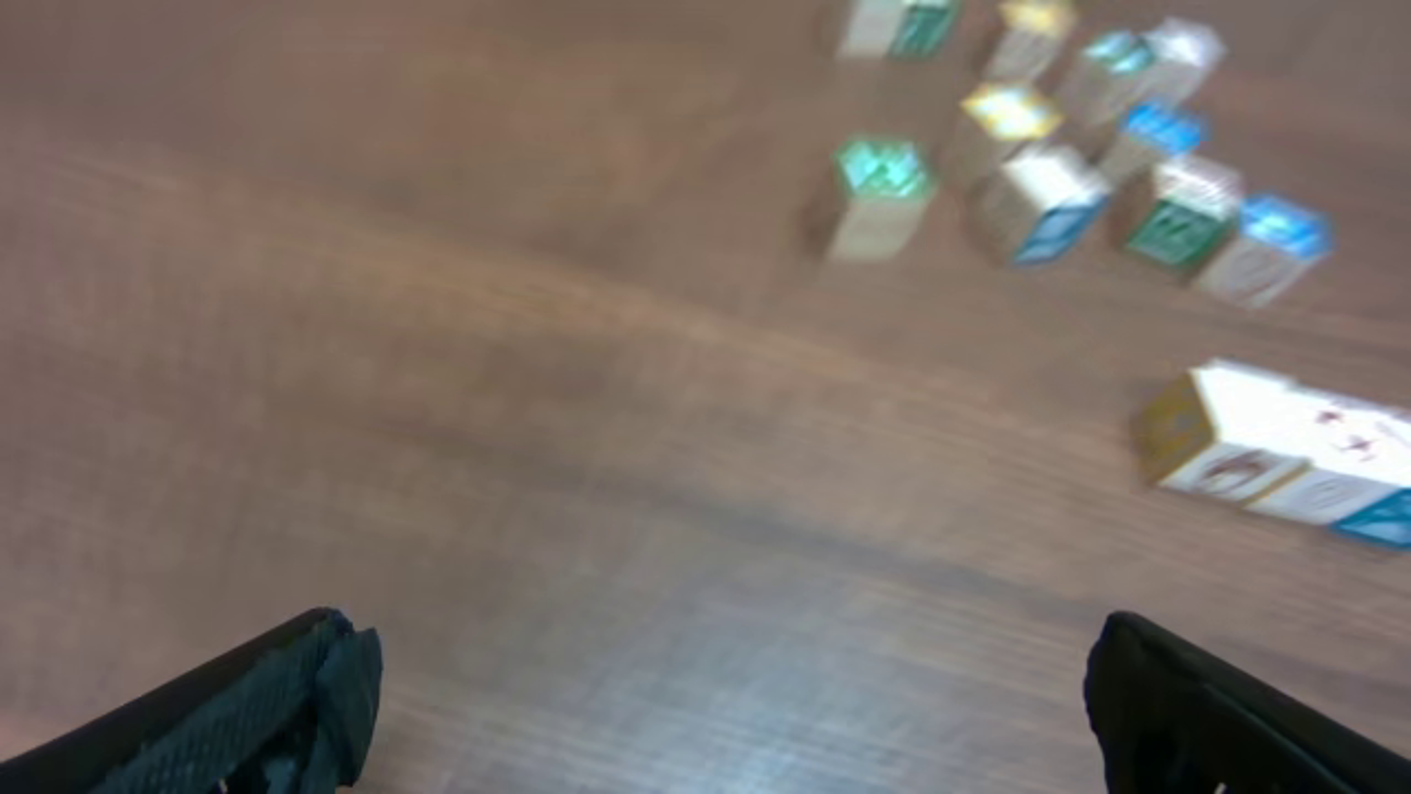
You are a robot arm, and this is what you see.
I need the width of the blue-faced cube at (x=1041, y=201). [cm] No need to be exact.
The physical width of the blue-faced cube at (x=1041, y=201) comes out to 5 cm.
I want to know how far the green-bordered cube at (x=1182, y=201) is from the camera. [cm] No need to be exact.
The z-distance from the camera to the green-bordered cube at (x=1182, y=201) is 29 cm.
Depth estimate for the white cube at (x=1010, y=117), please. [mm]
The depth of the white cube at (x=1010, y=117) is 301 mm.
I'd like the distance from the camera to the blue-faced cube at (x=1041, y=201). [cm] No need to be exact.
In this image, the depth of the blue-faced cube at (x=1041, y=201) is roughly 27 cm.
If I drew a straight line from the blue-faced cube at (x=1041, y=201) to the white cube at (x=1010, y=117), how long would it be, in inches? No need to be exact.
The estimated distance from the white cube at (x=1010, y=117) to the blue-faced cube at (x=1041, y=201) is 2 in.
